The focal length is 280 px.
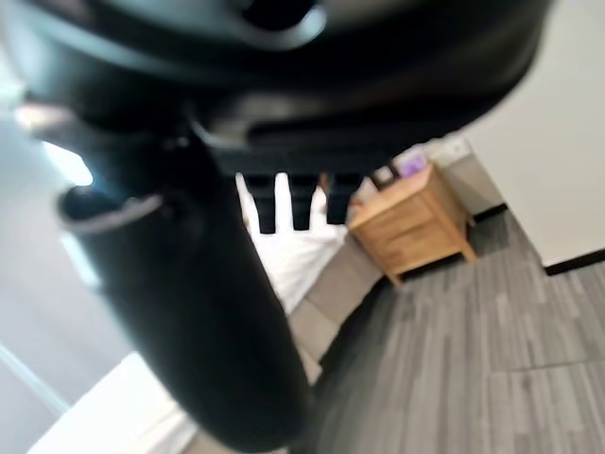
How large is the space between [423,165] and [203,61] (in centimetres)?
167.3

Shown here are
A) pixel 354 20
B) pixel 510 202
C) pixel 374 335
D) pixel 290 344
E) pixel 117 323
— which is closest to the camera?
pixel 354 20

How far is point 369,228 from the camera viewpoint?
146.4 cm

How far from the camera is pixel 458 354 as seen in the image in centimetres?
94.8

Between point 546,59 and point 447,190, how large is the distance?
803mm

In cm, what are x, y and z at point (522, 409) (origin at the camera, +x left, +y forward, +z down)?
(-54.3, 68.9, 42.0)

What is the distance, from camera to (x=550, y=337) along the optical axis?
78.5 centimetres

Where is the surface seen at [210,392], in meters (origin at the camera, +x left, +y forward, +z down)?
(0.024, 0.077, 0.042)

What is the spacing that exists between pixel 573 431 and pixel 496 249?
0.813m

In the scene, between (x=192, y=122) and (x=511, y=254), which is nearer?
(x=192, y=122)

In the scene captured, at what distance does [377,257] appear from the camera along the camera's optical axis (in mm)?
1501

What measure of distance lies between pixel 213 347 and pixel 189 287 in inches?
0.69

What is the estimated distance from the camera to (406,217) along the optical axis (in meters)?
1.362

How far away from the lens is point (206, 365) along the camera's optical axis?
73mm

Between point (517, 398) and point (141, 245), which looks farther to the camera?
point (517, 398)

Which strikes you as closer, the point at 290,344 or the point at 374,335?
the point at 290,344

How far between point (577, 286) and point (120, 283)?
1.190 meters

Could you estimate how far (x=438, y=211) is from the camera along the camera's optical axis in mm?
1289

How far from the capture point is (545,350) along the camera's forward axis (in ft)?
2.516

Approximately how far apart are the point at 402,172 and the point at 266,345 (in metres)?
1.687

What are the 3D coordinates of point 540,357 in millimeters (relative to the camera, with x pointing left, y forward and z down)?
(-646, 760, 326)

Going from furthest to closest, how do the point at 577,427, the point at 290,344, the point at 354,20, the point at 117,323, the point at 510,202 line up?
the point at 510,202
the point at 577,427
the point at 290,344
the point at 117,323
the point at 354,20

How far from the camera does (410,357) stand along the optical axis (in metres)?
1.082
